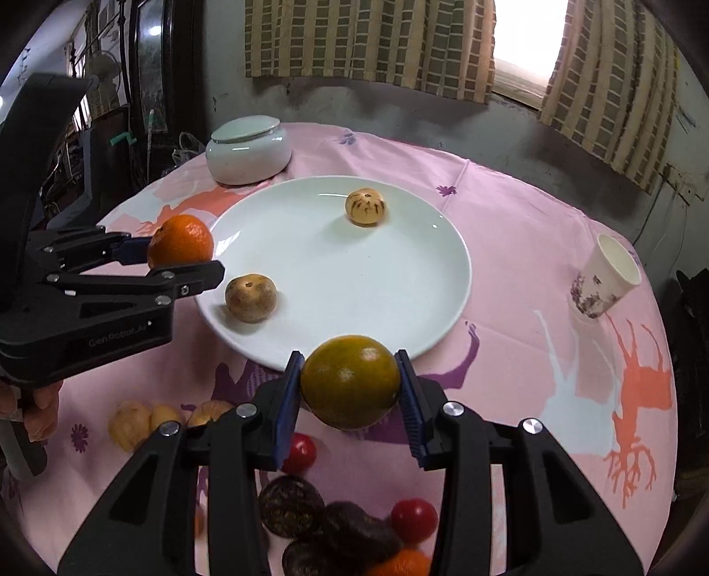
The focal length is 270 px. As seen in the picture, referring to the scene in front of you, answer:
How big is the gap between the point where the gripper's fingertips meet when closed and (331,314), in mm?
98

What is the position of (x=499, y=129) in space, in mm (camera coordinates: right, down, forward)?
(483, -522, 680)

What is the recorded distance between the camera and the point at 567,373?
0.611ft

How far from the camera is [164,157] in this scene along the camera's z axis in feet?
3.562

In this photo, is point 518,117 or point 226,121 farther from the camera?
point 226,121

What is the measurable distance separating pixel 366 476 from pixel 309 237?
0.763 feet

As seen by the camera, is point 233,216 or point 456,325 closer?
point 456,325

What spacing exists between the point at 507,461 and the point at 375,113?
1038 millimetres

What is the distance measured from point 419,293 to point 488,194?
24.4 cm

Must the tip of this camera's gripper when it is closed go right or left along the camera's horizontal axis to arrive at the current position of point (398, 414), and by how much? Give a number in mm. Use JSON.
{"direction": "right", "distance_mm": 32}

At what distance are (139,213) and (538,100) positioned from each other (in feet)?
3.439

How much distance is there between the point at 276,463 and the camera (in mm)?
61

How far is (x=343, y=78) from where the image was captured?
0.778 metres

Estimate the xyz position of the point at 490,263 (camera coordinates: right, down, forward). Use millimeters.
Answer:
(154, -29, 273)

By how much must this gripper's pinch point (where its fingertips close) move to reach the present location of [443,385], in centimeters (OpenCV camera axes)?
(6.9, 3.6, 6.0)

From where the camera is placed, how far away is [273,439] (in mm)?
66

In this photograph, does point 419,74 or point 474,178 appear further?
point 419,74

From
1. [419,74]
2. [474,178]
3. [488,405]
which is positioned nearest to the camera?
[488,405]

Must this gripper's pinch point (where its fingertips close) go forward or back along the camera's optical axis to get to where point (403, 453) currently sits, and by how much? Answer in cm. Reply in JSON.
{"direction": "forward", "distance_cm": 2.7}

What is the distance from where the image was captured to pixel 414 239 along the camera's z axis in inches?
11.15

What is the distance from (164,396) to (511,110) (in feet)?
3.373

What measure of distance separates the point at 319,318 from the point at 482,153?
2.871ft

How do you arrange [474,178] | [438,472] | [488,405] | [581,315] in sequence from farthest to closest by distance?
[474,178] → [581,315] → [488,405] → [438,472]

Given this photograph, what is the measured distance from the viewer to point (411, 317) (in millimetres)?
221

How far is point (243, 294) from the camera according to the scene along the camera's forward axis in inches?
7.62

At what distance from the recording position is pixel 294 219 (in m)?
0.304

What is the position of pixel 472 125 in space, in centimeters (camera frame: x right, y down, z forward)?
(40.1, -54.2, 72.0)
